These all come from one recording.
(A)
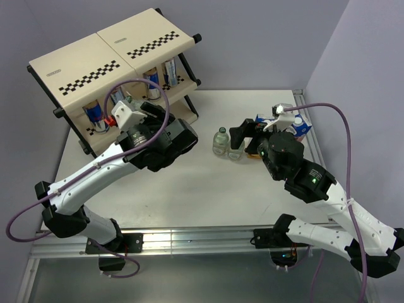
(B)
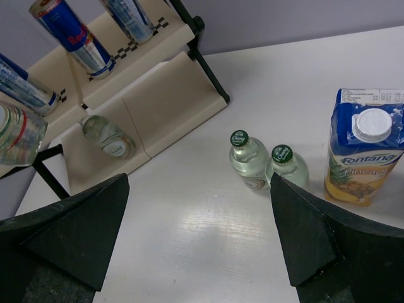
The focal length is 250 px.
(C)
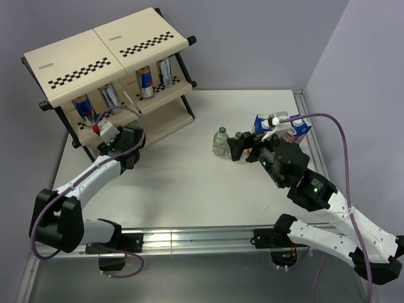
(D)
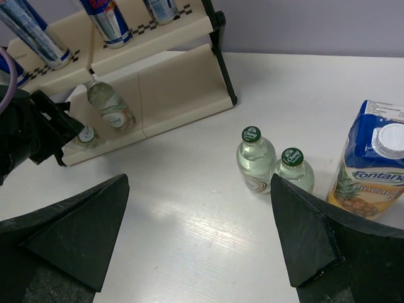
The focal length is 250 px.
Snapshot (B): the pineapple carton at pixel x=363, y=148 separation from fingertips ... 8 inches
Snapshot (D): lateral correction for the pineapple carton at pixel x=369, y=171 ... 7 inches right
